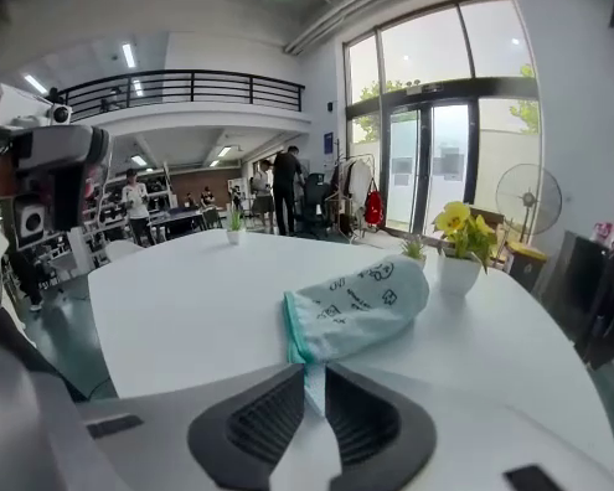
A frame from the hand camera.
[request] If you measured straight from the point at (457, 288) to the point at (340, 218) with a ruler, what would you get? [cm] Digits only.
[reply] 343.9
[request] For this photo, is the point at (215, 185) or the point at (261, 306) closer to the camera?
[reply] point at (261, 306)
[request] How far back from the lens is the point at (457, 288)? [cm] Digits only.
[reply] 25.8
[request] I need to know: is the point at (225, 124) over 530 cm from the camera? Return a boolean.
[reply] False
[request] Quick one: depth of the point at (280, 350)? [cm] Digits only.
[reply] 18.5
